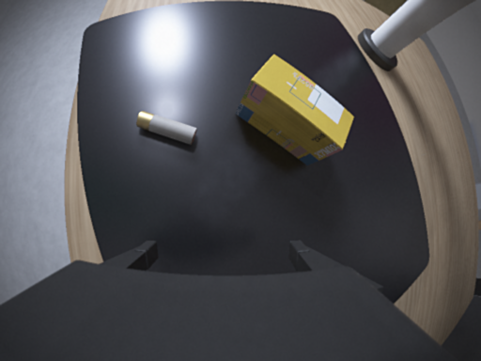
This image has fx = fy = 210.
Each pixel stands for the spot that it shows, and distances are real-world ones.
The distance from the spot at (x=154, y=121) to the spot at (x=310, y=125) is 5 in.
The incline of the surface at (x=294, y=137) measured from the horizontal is 90 deg.
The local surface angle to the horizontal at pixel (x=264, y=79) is 0 deg.
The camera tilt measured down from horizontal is 73 deg.
